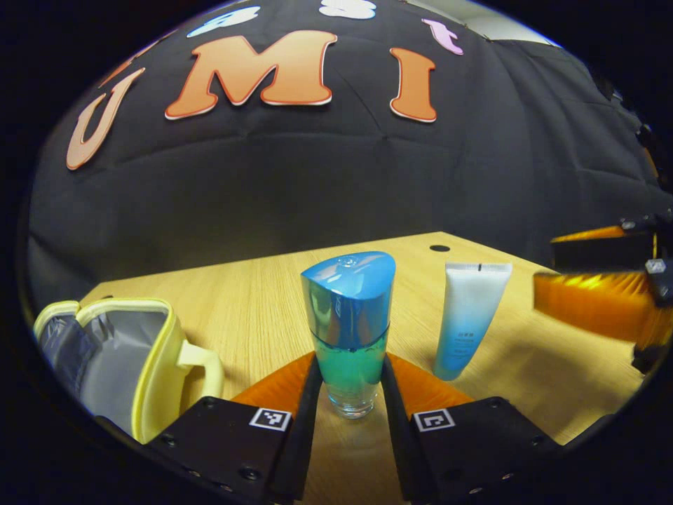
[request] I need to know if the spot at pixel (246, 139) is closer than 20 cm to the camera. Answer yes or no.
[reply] no
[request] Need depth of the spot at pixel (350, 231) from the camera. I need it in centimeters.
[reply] 59.5 cm
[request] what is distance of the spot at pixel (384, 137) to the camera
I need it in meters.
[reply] 0.487 m
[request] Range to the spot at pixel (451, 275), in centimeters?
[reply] 13.8 cm
